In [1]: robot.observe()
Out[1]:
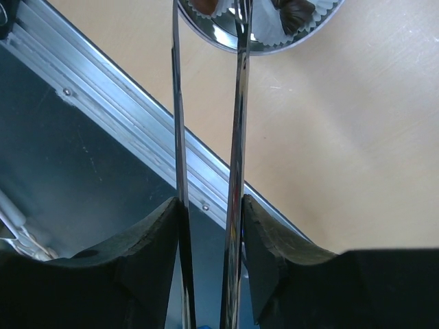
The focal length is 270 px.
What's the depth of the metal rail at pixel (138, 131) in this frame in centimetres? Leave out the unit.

35.2

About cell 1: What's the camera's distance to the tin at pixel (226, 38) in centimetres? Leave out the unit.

22.0

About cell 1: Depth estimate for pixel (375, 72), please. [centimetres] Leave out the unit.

24.5

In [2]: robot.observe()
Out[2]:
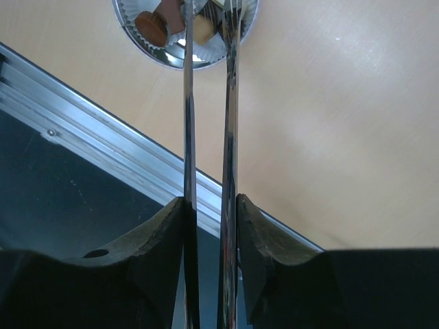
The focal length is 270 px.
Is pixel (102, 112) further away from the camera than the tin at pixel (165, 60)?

Yep.

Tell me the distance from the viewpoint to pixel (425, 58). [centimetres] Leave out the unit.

29.4

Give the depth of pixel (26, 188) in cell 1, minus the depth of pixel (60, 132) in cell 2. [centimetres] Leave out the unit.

10.3

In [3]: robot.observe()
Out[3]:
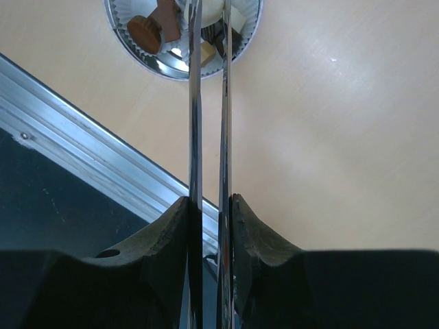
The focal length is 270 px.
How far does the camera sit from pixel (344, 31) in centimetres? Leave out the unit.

27.9

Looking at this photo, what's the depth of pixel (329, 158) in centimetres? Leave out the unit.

34.7

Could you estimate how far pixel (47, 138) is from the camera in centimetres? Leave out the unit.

35.6

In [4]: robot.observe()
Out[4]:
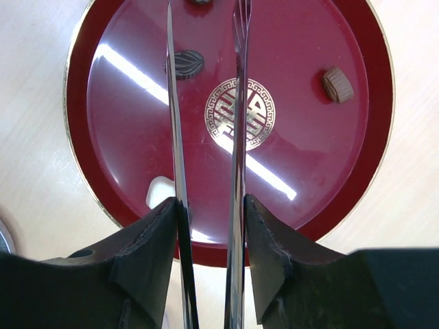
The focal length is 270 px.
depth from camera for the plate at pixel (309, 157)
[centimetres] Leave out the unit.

28.3

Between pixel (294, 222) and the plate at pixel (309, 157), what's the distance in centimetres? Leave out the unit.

7.3

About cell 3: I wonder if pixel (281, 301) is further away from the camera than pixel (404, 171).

Nope.

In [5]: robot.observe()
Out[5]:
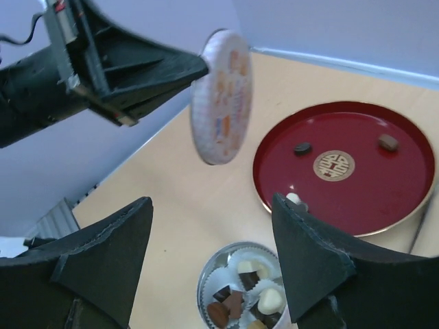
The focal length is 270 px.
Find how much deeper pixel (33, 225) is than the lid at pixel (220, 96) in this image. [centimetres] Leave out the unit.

46.4

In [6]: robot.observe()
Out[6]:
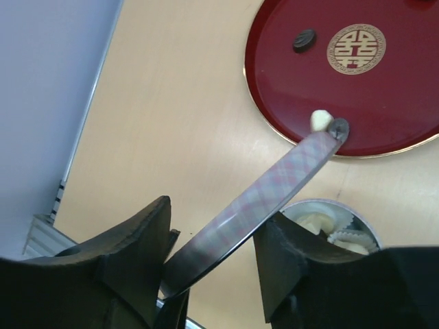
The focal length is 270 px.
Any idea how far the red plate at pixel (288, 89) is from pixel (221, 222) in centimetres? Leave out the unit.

32.4

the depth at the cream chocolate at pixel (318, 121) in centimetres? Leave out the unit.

35.4

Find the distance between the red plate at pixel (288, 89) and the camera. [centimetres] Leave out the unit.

39.0

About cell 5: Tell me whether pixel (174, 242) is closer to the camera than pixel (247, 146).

Yep.

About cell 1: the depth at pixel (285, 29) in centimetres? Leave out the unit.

21.7

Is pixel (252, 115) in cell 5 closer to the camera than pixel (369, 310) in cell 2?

Nope.

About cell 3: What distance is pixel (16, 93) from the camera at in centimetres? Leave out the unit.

33.1

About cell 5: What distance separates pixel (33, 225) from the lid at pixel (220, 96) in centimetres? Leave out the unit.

72.3

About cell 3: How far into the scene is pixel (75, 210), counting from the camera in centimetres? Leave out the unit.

40.8

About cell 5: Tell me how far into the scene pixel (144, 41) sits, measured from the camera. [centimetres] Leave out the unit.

22.4

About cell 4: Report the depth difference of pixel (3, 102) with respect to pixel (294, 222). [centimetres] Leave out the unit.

-6.8

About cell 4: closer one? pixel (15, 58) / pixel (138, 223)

pixel (138, 223)

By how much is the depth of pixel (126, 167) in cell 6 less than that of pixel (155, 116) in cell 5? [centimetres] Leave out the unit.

30.9

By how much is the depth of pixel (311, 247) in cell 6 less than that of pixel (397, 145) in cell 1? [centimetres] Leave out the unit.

20.2

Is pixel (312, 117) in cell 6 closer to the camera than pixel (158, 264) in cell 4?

Nope.

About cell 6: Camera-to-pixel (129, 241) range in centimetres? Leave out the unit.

8.5

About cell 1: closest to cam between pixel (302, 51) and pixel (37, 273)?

pixel (37, 273)

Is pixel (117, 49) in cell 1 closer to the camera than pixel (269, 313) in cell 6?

Nope.

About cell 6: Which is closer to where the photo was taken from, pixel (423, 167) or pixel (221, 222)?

pixel (221, 222)

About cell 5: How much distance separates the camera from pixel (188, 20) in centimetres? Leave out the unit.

75.0

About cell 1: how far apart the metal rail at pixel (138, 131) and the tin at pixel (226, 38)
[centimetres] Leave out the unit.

18.3

